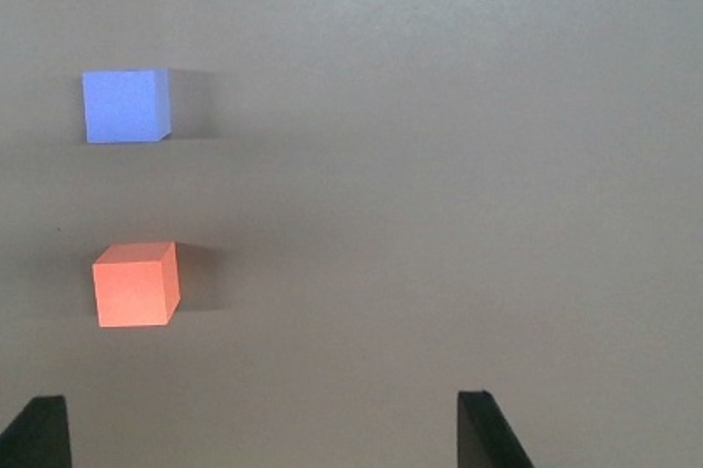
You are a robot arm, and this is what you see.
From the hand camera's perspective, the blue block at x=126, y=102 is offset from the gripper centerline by 7 cm up.
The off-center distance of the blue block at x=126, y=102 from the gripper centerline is 14 cm to the left.
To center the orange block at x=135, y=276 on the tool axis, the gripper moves 14 cm to the left and 9 cm down.
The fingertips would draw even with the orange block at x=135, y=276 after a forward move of 41 cm.
